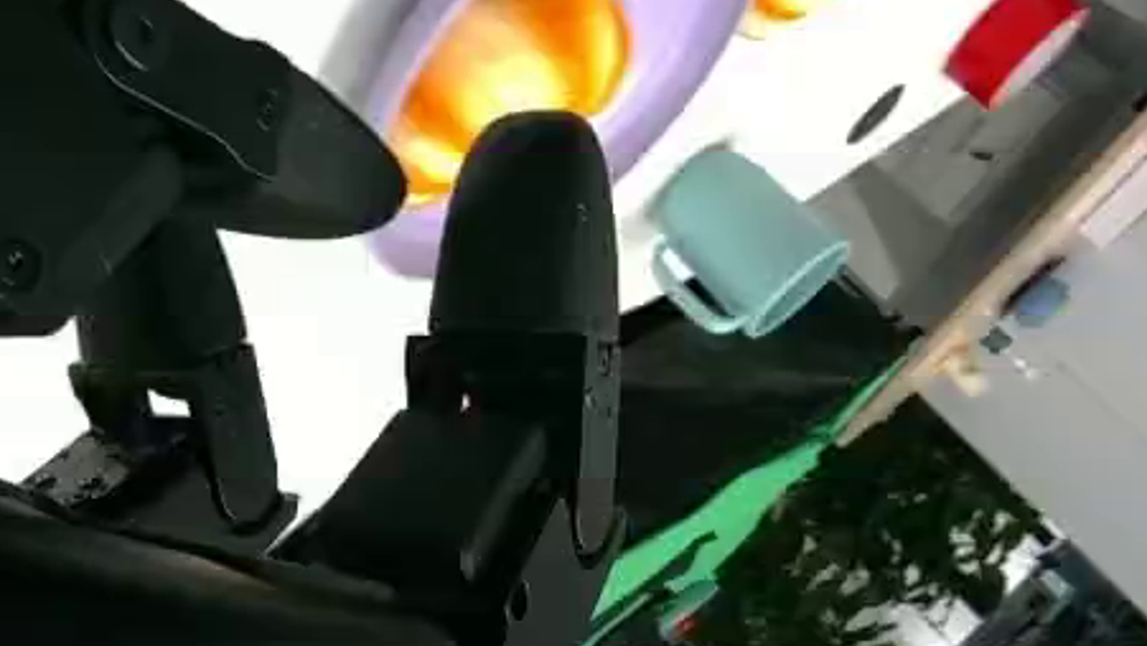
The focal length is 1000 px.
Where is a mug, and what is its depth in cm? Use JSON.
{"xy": [754, 245], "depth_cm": 56.3}
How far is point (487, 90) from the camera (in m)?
0.320
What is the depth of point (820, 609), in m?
4.319
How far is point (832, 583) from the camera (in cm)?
425.4
